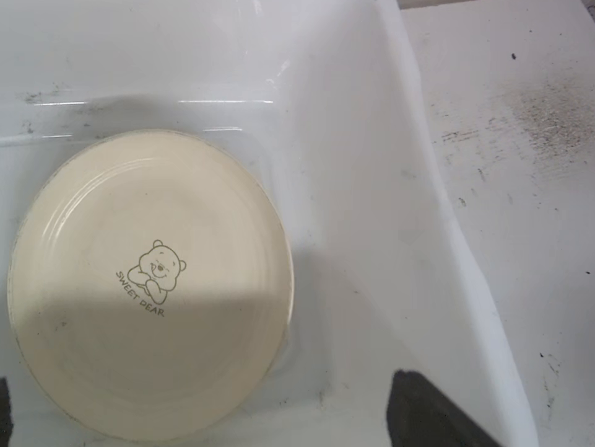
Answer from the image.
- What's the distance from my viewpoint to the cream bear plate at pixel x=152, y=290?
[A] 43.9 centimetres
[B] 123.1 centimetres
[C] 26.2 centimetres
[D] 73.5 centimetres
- [C]
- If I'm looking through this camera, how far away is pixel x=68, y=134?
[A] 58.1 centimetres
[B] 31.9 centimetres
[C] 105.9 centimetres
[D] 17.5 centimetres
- [B]
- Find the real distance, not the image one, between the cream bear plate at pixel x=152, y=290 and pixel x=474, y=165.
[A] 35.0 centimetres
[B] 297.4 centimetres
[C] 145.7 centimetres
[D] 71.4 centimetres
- [A]
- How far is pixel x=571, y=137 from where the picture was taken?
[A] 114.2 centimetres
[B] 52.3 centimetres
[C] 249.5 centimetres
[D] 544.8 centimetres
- [B]
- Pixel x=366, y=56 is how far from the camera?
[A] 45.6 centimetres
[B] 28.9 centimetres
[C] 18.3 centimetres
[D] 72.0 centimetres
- [B]
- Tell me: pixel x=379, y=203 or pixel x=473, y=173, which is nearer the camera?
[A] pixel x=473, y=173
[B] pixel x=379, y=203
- [B]
